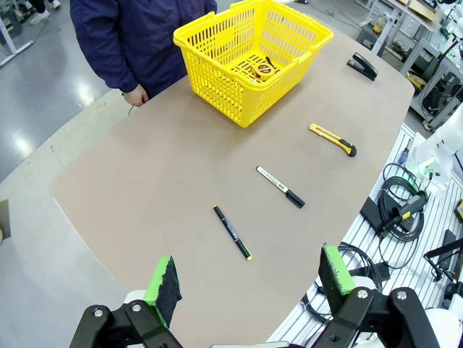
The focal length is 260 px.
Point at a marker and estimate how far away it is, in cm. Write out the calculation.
Position in the image: (291, 196)
Opposite edges: (257, 166), (303, 206)
Apparent size = √((303 − 257)² + (206 − 166)²) = 61 px
True size ≈ 13.7 cm
Depth = focal length × true size ÷ apparent size = 260 × 13.7 ÷ 61 = 58.4 cm
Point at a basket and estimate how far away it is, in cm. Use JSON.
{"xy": [222, 45], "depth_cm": 66.1}
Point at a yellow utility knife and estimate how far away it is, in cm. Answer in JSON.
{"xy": [349, 148], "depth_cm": 64.5}
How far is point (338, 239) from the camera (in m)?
0.546
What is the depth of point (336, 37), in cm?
91.5
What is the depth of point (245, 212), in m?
0.556
